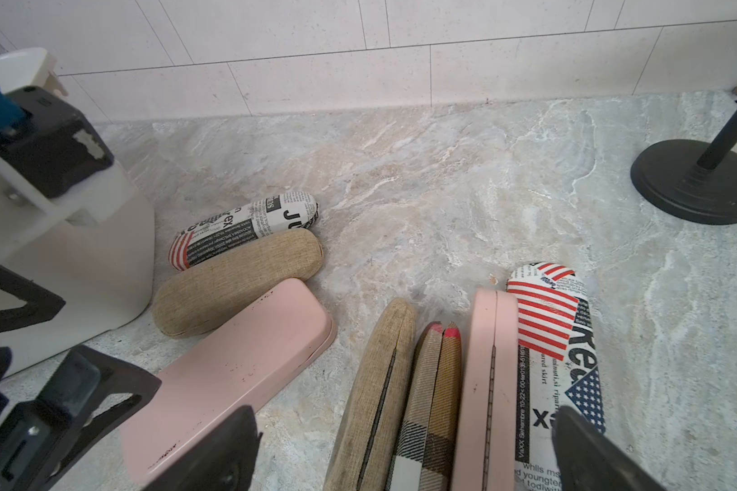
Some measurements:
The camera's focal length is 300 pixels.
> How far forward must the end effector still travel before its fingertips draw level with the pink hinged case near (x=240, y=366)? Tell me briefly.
Looks like 0.114 metres.
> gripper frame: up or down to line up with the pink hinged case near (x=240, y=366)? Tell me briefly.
Move down.
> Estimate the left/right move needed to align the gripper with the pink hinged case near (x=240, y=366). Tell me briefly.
Around 0.129 metres to the left.
